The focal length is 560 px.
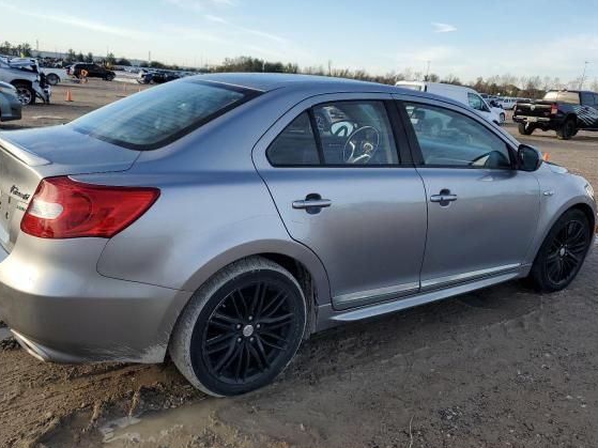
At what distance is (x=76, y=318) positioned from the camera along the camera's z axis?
2.40m

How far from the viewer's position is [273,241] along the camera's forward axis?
9.08 feet

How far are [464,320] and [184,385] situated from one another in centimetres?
217

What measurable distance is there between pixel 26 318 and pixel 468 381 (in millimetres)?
2412

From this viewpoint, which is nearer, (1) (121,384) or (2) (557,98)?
(1) (121,384)

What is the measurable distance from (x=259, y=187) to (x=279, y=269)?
45cm

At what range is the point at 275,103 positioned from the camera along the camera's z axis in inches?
117

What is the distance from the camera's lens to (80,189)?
235 cm

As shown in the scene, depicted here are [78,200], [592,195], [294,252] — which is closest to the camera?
[78,200]

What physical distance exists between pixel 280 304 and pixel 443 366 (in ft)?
3.92

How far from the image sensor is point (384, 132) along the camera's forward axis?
3448 mm

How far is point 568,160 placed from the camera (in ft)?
49.4

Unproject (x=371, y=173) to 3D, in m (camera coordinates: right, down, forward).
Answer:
(0.42, -0.29, 3.23)

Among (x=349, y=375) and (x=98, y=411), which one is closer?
(x=98, y=411)

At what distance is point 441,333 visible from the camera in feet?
12.8

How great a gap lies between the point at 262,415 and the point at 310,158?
53.7 inches

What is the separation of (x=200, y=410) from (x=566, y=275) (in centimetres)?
351

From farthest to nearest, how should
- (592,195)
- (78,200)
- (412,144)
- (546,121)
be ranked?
(546,121)
(592,195)
(412,144)
(78,200)

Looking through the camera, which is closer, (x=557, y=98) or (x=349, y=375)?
(x=349, y=375)

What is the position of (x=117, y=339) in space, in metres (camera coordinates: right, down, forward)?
(-0.82, 0.52, 2.51)

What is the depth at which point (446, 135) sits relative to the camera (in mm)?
3860

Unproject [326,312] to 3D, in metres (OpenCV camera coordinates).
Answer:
(0.16, 0.51, 3.18)

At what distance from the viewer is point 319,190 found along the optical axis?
9.67ft
